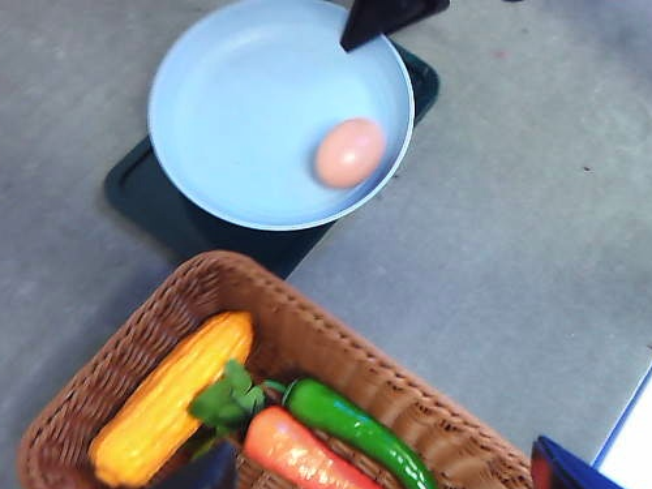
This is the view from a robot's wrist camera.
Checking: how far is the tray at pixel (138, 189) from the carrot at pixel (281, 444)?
Best guess: 25.0 centimetres.
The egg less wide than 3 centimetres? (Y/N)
N
